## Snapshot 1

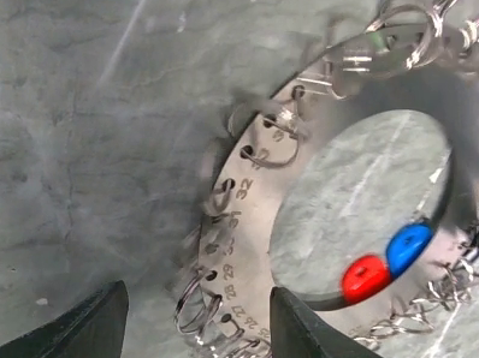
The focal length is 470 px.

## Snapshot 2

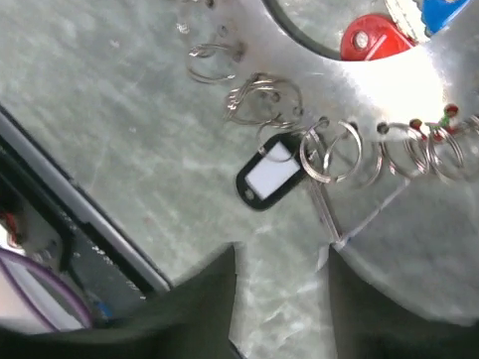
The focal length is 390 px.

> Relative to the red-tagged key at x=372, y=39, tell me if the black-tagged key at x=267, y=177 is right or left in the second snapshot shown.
left
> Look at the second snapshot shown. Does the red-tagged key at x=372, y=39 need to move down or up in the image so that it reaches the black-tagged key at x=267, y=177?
down
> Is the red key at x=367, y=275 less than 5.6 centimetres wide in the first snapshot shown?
yes
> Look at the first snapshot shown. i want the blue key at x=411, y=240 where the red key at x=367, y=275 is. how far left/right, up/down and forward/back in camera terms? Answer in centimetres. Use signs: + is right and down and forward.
(-1.9, +1.5, +0.1)
